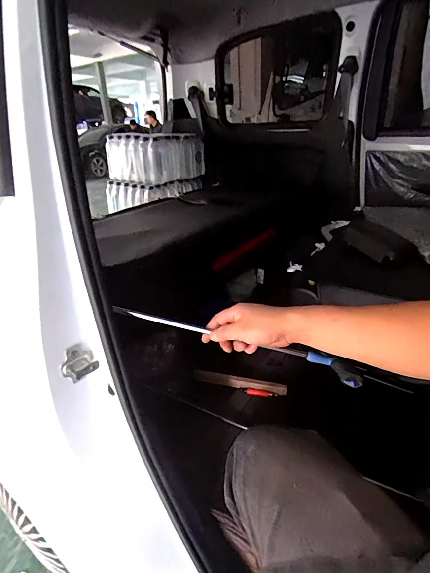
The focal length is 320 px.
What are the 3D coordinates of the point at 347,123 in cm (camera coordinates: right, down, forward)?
(55.9, -68.8, 135.3)

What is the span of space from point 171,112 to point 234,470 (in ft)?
5.716

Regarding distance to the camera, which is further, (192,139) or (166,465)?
(192,139)

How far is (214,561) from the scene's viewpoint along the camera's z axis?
0.602 m

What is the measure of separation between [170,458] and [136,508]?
10.2cm

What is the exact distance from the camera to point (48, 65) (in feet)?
1.217

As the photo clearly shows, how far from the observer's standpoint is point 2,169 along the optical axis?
0.422m

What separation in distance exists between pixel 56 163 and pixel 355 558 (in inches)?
24.56

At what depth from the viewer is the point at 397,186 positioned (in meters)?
1.394

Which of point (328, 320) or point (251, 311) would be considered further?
point (251, 311)

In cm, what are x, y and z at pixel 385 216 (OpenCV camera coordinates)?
(68.0, -27.8, 127.7)

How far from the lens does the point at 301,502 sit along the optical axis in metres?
0.481

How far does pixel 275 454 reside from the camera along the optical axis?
0.578 m

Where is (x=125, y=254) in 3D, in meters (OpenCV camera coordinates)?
(-0.221, -0.080, 0.790)

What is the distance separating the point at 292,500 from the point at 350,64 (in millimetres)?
1450

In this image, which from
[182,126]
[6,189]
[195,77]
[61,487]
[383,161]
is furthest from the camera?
[182,126]

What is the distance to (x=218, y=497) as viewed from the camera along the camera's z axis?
2.172 ft

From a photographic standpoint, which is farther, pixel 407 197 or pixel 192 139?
pixel 192 139

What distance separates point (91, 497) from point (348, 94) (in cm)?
156.9

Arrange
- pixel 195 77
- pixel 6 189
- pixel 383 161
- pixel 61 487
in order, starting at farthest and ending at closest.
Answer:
1. pixel 195 77
2. pixel 383 161
3. pixel 61 487
4. pixel 6 189

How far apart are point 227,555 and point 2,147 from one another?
31.17 inches

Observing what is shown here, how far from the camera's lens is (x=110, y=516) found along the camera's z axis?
1.947 ft

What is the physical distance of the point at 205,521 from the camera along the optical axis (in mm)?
630
